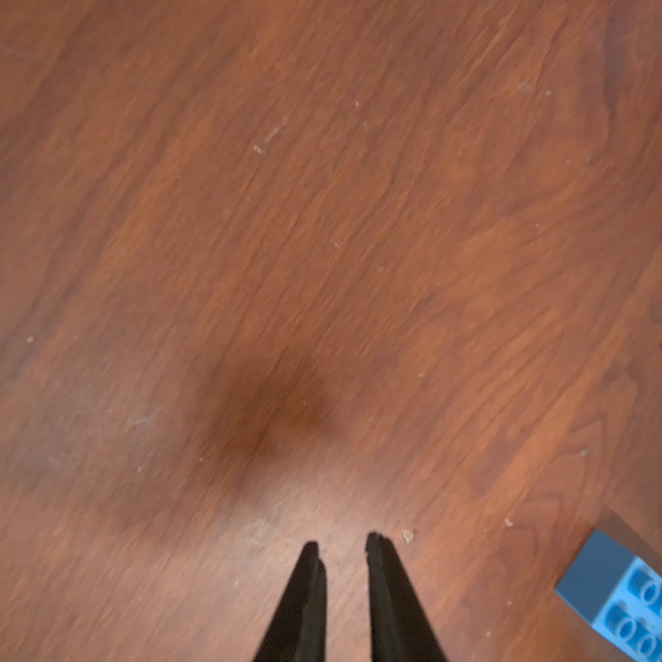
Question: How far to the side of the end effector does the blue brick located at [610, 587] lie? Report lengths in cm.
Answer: right 10.1

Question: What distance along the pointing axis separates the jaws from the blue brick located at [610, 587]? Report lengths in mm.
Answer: 25

